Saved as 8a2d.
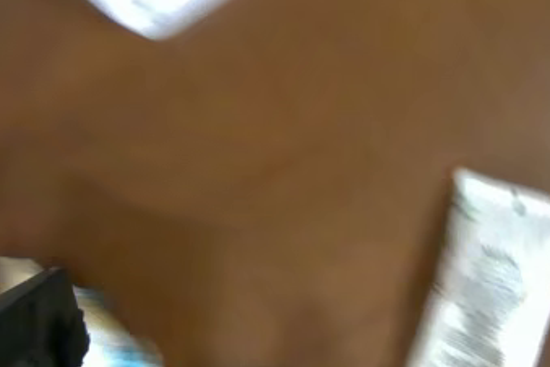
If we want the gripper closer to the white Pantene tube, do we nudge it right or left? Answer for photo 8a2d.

right

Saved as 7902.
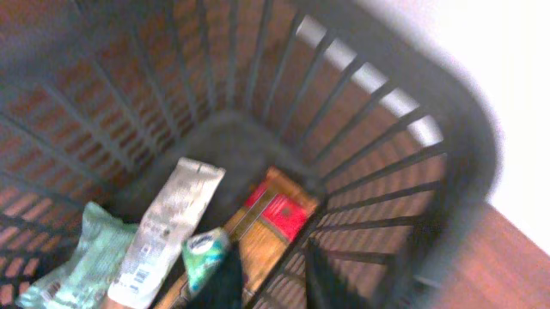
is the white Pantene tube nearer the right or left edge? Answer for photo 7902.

left

